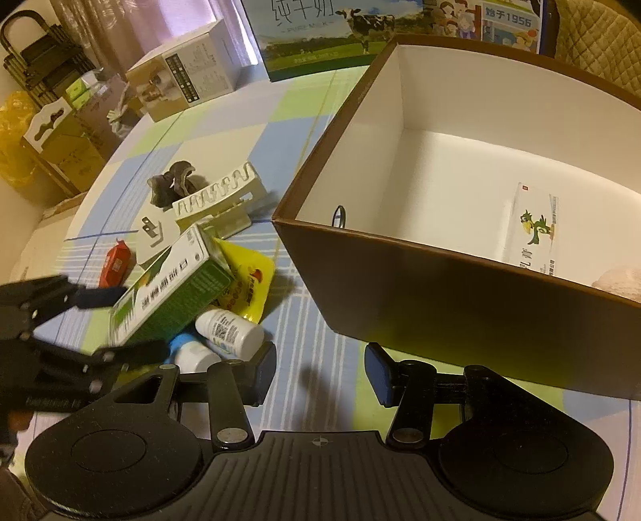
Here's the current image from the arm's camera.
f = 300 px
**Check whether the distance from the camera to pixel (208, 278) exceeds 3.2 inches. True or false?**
true

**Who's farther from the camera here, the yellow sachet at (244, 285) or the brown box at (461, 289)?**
The yellow sachet, I'd say.

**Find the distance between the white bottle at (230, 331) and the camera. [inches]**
Looks like 7.7 inches.

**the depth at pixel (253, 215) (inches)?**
Maybe 11.2 inches.

